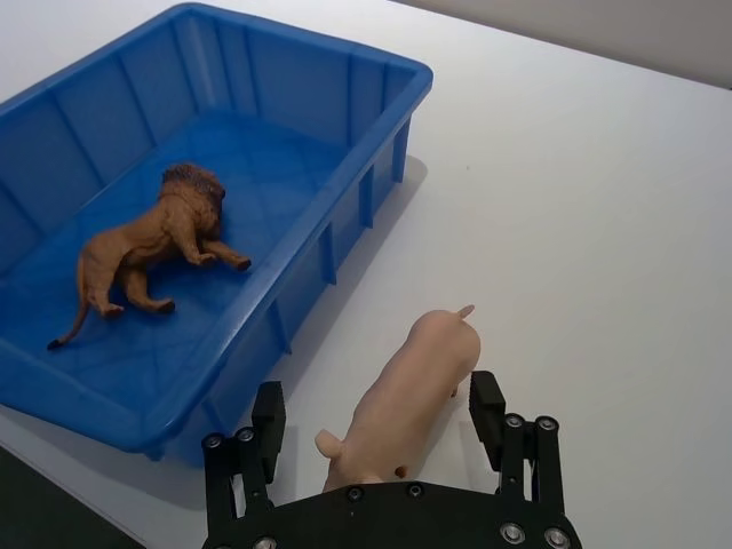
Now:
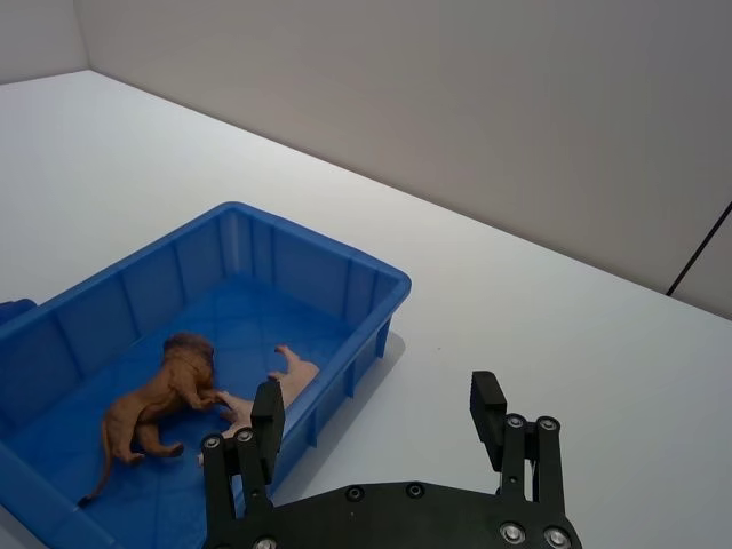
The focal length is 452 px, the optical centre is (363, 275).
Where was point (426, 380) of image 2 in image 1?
[457, 203]
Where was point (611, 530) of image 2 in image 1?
[691, 340]
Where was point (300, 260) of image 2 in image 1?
[286, 71]
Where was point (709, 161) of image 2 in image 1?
out of view
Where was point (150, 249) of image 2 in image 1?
[88, 65]
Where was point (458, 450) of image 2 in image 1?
[504, 273]
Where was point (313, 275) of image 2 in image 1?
[306, 89]
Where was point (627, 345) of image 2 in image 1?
[692, 147]
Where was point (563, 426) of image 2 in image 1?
[625, 238]
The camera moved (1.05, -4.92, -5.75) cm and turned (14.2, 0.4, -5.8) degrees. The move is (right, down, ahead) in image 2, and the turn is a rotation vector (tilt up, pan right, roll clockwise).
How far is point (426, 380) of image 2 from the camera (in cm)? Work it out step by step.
In image 1: (457, 203)
Lens distortion: small
Corrected for the turn = (457, 203) rotated by (-14.2, -0.4, 5.8) degrees = (454, 325)
Parallax in y = 325 − 380 = -55 px
Pixels from centre = 325 − 275 = 50 px
Depth = (focal length × move down − pixels from centre × move ahead) ÷ parallax = (452 × (-4.92) − 50 × (-5.75)) ÷ (-55) = (-2223.84 − (-287.5)) ÷ (-55) = -1936.34 ÷ (-55) = 35.2 cm
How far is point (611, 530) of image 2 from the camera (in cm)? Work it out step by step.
In image 1: (691, 340)
Lens distortion: small
Corrected for the turn = (691, 340) rotated by (-14.2, -0.4, 5.8) degrees = (697, 497)
Parallax in x = 697 − 611 = 86 px
Pixels from centre = 697 − 363 = 334 px
Depth = (focal length × move right − pixels from centre × move ahead) ÷ parallax = (452 × 1.05 − 334 × (-5.75)) ÷ 86 = (474.6 − (-1920.5)) ÷ 86 = 2395.1 ÷ 86 = 27.8 cm
